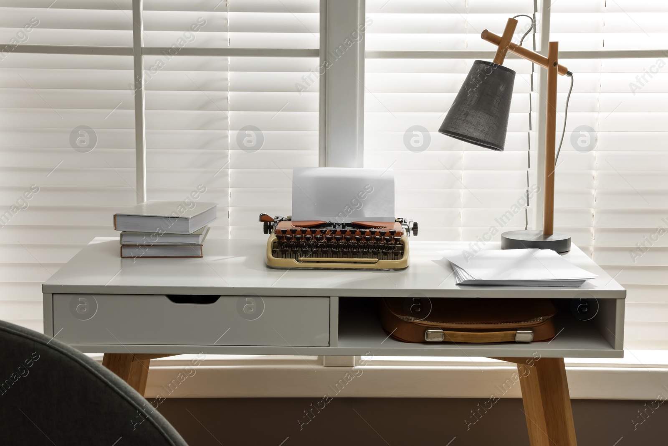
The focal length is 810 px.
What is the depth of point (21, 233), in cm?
202.0
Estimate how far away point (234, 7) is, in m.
1.97
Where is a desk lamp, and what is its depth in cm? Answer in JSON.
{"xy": [492, 122], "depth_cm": 169.3}
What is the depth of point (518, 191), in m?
2.03
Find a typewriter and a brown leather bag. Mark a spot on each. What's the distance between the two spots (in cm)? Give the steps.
Typewriter: pixel (337, 243), depth ~ 166.1 cm
Brown leather bag: pixel (467, 319), depth ~ 158.0 cm
Gap in the image plane ~ 29.1 cm
Depth gap = 166.1 - 158.0 = 8.1 cm
Total distance = sqrt(gap in the image plane**2 + depth gap**2) = sqrt(29.1**2 + 8.1**2) = 30.2 cm
